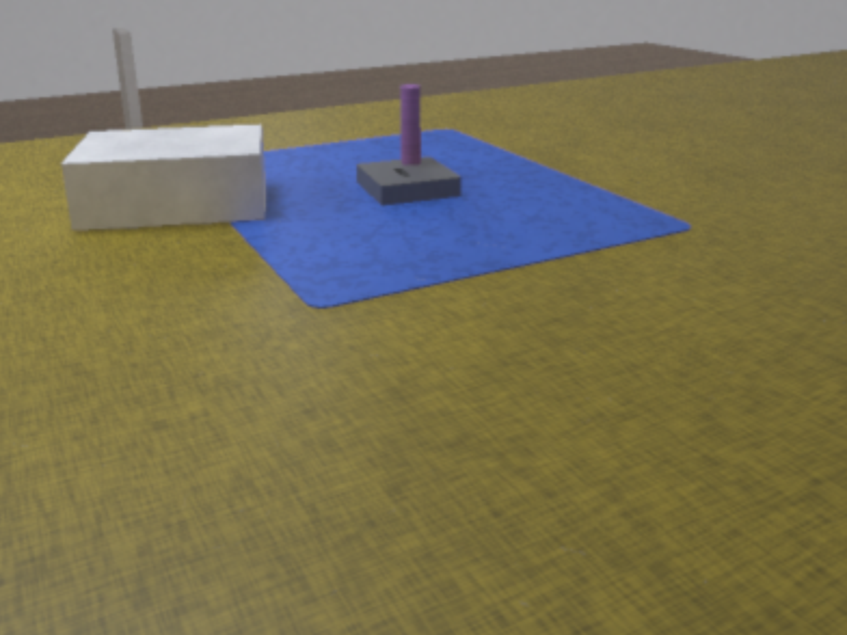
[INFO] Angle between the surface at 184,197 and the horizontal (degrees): 90°
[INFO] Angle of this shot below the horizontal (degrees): 26°
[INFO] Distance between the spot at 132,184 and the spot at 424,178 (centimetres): 20.3 cm
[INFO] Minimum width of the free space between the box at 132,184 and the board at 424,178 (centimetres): 7.1 cm
